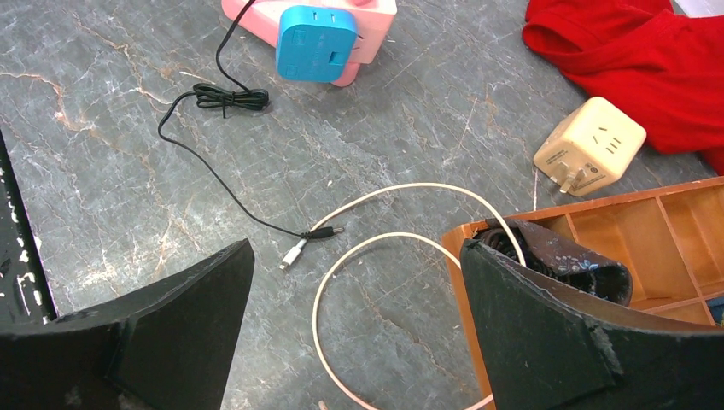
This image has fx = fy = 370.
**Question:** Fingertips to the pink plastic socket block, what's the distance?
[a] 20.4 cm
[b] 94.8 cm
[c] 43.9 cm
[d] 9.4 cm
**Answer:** a

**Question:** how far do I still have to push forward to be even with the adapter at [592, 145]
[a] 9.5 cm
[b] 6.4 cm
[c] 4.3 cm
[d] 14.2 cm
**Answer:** d

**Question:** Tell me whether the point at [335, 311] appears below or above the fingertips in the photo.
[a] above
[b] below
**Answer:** b

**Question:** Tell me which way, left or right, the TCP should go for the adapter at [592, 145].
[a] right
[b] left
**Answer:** a

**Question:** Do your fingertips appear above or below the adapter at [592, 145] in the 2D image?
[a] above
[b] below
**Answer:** b

